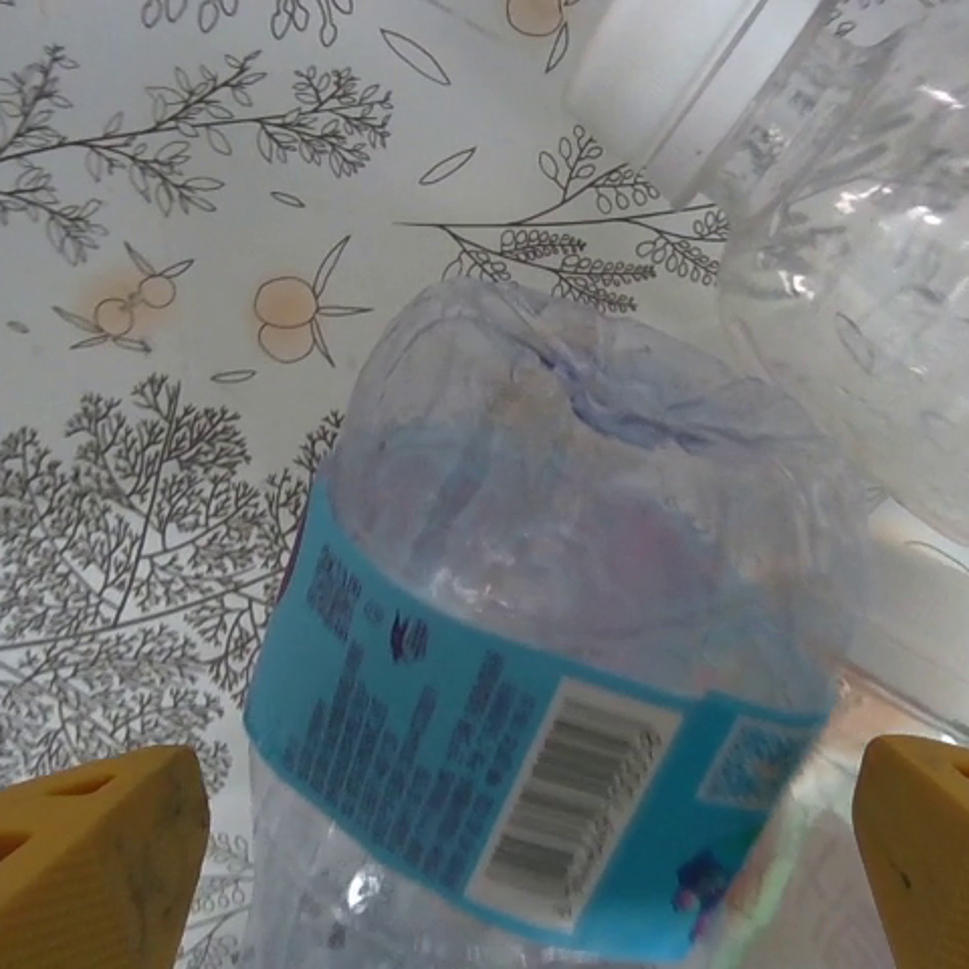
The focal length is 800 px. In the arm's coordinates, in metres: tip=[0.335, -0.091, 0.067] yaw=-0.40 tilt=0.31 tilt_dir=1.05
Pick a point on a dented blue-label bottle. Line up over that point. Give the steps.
Dented blue-label bottle: pixel (546, 687)
Spot straight below the gripper: (530, 781)
Offset right in the image ≈ 0.002 m
Offset up in the image ≈ 0.016 m
Image right, in the arm's axes = (cos(yaw), sin(yaw)) = (cos(-0.40), sin(-0.40)) = (0.921, -0.389)
Image up, in the arm's axes = (-sin(yaw), cos(yaw)) = (0.389, 0.921)
Move = offset right * image right + offset up * image up = 0.002 * (0.921, -0.389) + 0.016 * (0.389, 0.921) = (0.008, 0.014) m
Goal = tip + move = (0.335, -0.091) + (0.008, 0.014) = (0.343, -0.077) m
Length of the move = sqrt(0.008^2 + 0.014^2) = 0.016 m
Lined up before moving (within 0.02 m)? 0.016 < 0.02, so yes
